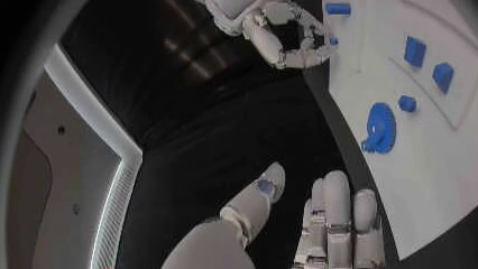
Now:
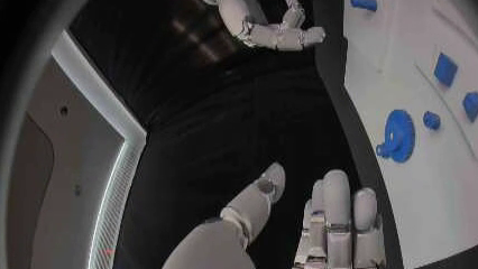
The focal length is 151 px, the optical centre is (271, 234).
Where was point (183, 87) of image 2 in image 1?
[177, 105]
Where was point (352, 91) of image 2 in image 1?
[336, 94]
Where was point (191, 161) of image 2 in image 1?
[187, 177]
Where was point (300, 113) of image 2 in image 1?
[291, 122]
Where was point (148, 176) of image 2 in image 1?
[146, 193]
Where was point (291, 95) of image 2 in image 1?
[282, 106]
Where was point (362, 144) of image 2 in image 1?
[350, 143]
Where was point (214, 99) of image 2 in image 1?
[208, 114]
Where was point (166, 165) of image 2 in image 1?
[163, 181]
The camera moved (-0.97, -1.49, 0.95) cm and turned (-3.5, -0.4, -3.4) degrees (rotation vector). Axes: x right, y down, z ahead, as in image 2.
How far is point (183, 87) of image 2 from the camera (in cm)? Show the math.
In image 1: (177, 105)
Lens distortion: too large to triangulate
Estimated depth ≈ 101.9 cm
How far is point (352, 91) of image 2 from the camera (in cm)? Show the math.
In image 1: (336, 94)
Lens distortion: too large to triangulate
Estimated depth ≈ 26.5 cm
